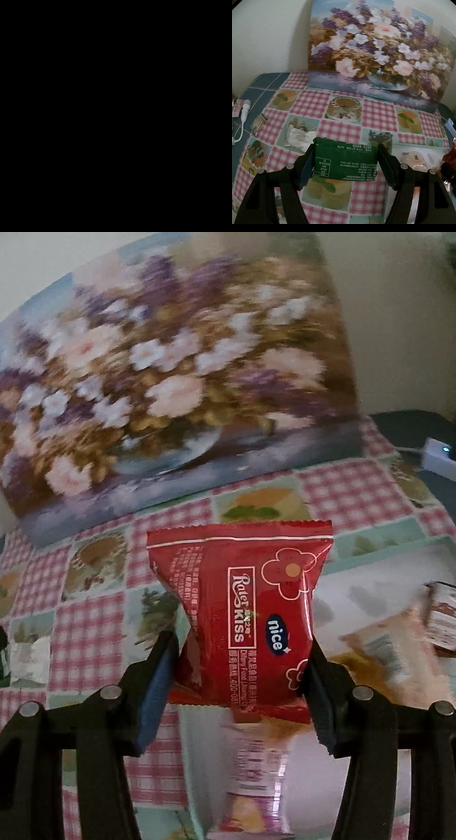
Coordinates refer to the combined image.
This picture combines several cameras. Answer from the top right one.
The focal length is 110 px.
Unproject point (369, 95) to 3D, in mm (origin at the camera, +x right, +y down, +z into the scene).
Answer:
(98, -63, 401)

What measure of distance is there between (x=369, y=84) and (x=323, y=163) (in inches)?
13.35

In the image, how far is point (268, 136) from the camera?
271mm

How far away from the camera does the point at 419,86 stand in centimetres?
32.9

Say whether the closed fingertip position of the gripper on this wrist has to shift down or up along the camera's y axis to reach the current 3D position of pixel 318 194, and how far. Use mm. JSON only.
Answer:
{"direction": "down", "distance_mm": 151}

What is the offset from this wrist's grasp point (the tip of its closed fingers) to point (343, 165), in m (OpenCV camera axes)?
(-0.003, 0.011, -0.032)

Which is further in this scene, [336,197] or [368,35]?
[368,35]

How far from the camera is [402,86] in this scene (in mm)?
347

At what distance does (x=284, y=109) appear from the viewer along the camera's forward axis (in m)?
0.34

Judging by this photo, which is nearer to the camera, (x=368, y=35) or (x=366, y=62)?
(x=368, y=35)

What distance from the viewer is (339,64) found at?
0.35 metres

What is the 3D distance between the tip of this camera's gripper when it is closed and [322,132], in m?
0.18

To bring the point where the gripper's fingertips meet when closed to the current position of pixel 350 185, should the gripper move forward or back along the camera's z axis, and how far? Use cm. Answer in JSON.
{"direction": "forward", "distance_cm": 8.2}

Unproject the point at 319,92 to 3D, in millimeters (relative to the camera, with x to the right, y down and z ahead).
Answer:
(-98, -77, 403)

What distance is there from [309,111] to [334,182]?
0.23 meters

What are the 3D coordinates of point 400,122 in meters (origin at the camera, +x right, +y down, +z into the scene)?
(0.200, 0.035, 0.335)

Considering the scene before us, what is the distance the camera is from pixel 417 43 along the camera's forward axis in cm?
24.0

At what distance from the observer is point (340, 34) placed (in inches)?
11.25

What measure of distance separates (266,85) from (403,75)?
0.64 meters

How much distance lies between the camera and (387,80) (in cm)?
35.1

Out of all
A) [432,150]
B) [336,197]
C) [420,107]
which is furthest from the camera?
[420,107]

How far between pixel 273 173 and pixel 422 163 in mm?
307

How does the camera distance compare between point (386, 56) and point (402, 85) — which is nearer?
point (386, 56)

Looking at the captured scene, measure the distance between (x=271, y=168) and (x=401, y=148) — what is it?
37.0 centimetres

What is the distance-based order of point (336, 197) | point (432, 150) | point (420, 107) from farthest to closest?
point (420, 107) > point (432, 150) > point (336, 197)

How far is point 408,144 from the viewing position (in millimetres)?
254

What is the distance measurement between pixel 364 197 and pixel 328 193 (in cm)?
8.7
